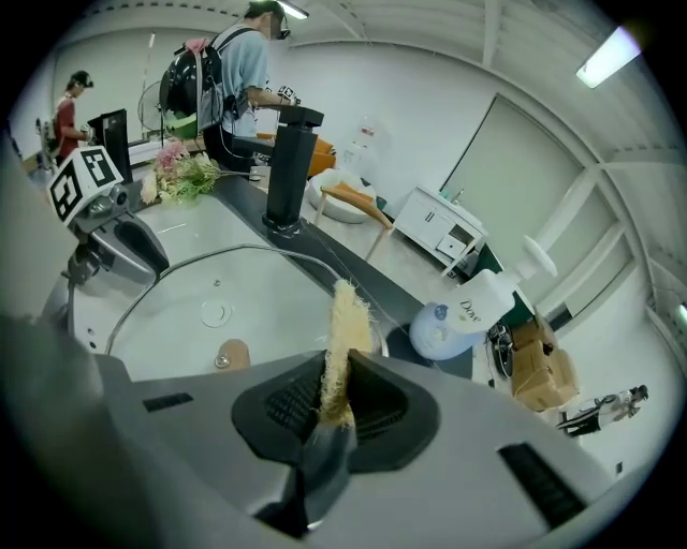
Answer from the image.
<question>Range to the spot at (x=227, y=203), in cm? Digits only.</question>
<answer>26</answer>
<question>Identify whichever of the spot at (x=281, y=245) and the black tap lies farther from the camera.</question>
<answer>spot at (x=281, y=245)</answer>
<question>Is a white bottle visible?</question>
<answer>Yes.</answer>
